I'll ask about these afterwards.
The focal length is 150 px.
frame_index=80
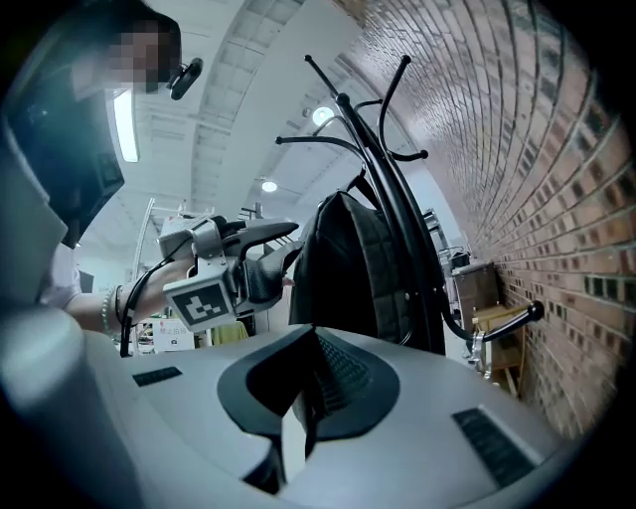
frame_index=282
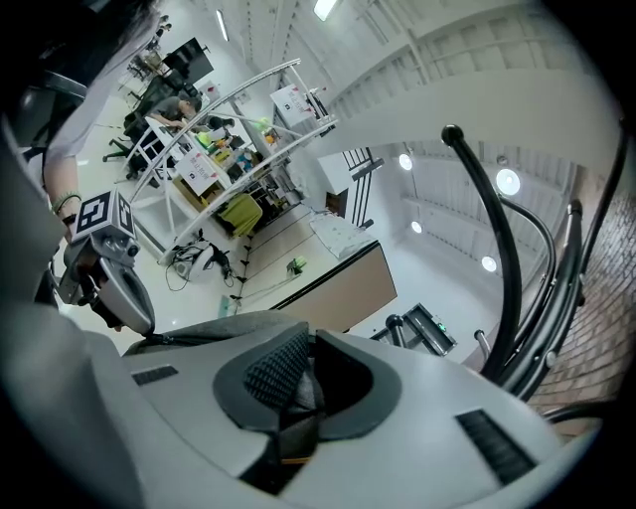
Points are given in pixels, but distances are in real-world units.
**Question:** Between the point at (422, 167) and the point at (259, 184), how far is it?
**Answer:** A straight line from the point at (259, 184) to the point at (422, 167) would be 190.2 inches long.

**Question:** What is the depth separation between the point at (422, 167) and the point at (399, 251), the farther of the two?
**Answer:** The point at (399, 251) sits deeper in the scene than the point at (422, 167), by 66.7 inches.

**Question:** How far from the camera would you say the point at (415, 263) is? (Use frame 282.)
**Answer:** The estimated depth of the point at (415, 263) from the camera is 189.7 inches.

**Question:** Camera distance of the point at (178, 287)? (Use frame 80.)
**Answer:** The z-distance from the camera to the point at (178, 287) is 3.9 inches.

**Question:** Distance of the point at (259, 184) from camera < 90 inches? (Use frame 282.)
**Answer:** No.

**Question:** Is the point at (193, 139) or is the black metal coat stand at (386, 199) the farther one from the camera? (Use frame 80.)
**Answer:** Of the point at (193, 139) and the black metal coat stand at (386, 199), the one farther from the camera is the point at (193, 139).

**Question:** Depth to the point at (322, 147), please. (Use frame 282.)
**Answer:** From the look of it, the point at (322, 147) is 100.5 inches from the camera.

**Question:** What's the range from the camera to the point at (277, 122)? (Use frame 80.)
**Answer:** From where the picture was taken, the point at (277, 122) is about 40.1 inches away.

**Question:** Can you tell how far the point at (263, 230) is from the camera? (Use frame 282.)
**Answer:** The z-distance from the camera to the point at (263, 230) is 140.0 inches.

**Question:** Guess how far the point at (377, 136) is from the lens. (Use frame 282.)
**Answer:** The z-distance from the camera to the point at (377, 136) is 50.3 inches.

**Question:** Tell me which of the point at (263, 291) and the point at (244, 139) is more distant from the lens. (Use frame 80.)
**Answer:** Of the point at (263, 291) and the point at (244, 139), the one farther from the camera is the point at (244, 139).

